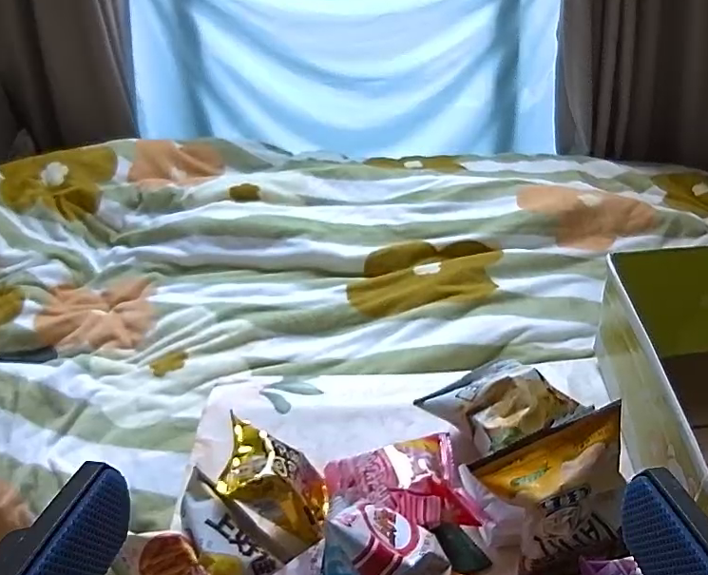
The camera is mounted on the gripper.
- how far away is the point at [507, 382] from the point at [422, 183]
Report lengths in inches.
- 34.6 inches
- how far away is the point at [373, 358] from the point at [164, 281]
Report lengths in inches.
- 19.1 inches
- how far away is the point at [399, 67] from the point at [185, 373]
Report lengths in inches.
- 42.8 inches
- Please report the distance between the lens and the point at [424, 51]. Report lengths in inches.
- 61.5 inches
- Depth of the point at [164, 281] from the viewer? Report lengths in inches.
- 44.6 inches
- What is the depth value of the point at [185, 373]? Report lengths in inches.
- 36.1 inches
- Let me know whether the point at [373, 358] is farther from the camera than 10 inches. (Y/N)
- Y
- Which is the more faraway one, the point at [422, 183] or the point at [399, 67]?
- the point at [399, 67]
